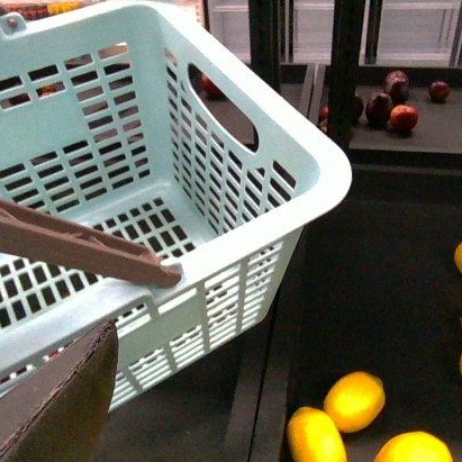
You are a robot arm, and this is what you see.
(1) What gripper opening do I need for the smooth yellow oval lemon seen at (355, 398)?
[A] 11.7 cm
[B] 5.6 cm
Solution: B
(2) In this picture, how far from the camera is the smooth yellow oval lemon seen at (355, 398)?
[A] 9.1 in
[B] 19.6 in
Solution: B
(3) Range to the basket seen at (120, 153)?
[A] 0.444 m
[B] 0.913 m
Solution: A
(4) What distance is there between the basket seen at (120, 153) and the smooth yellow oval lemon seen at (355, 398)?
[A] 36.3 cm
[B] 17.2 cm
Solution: A
